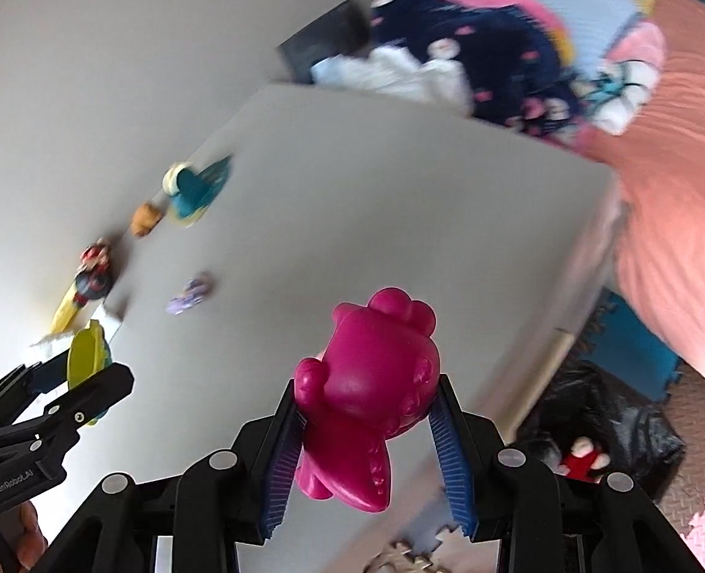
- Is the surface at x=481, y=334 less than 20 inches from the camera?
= Yes.
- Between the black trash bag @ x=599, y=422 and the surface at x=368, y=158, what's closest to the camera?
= surface at x=368, y=158
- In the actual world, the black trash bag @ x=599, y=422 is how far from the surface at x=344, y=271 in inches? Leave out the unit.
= 26.8
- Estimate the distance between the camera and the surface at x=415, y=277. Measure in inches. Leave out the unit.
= 10.1
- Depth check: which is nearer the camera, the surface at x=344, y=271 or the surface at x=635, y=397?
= surface at x=344, y=271
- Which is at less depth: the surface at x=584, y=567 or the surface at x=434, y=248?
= surface at x=584, y=567
